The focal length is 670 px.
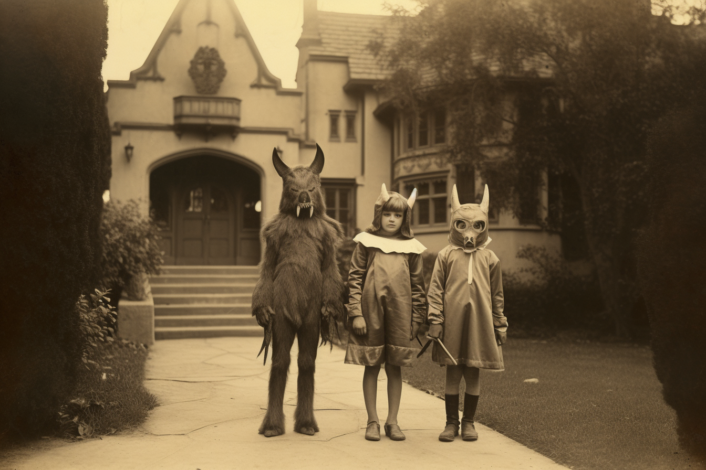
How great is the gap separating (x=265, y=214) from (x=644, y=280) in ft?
44.8

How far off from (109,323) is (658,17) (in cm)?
1110

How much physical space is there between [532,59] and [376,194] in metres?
7.44

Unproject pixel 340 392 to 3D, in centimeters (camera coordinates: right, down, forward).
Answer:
(-13, 168, 717)

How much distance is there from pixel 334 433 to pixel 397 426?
20.5 inches

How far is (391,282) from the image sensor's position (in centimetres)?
508

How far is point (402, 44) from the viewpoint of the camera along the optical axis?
14.2 metres

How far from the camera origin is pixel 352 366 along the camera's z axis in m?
9.08

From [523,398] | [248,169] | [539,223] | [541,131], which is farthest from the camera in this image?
[248,169]

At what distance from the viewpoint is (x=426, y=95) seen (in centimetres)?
1496

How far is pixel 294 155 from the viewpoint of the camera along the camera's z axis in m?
18.1

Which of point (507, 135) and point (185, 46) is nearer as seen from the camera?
point (507, 135)

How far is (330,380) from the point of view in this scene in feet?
26.0

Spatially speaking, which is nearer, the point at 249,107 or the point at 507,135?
the point at 507,135

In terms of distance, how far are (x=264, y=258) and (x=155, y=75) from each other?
14.0m

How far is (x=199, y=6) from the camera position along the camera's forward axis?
18141 millimetres

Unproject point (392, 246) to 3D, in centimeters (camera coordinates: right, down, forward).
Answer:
(30, 9, 516)

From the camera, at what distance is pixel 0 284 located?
4488 millimetres

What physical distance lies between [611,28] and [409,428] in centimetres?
972

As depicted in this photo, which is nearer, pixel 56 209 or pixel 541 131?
pixel 56 209

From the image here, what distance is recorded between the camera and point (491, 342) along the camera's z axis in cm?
504

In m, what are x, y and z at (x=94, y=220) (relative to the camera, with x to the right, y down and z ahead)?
(-3.13, -0.18, 8.16)

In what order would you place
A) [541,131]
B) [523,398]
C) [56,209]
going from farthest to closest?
[541,131] > [523,398] > [56,209]
